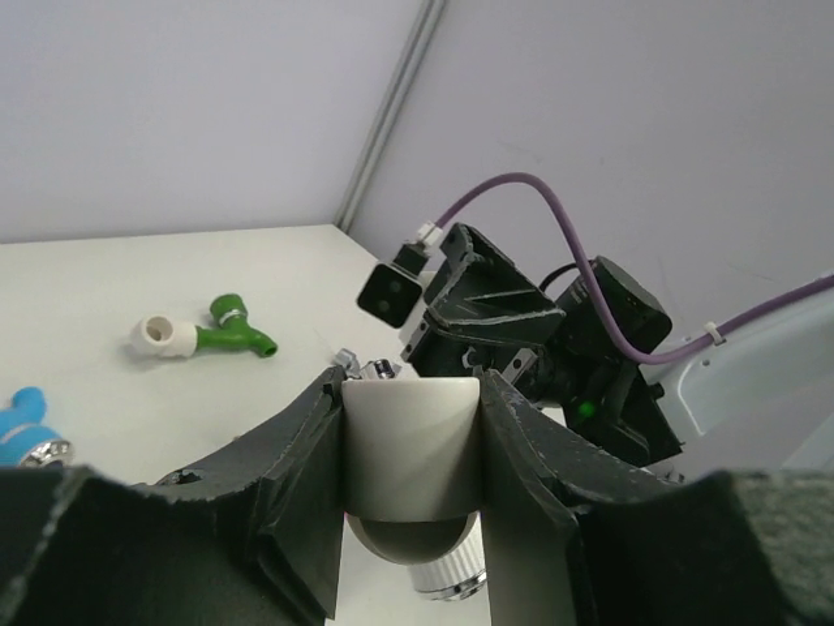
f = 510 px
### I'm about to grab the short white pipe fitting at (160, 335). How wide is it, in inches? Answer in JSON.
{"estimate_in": 1.5}

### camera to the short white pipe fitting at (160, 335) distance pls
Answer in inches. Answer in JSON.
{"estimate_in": 19.3}

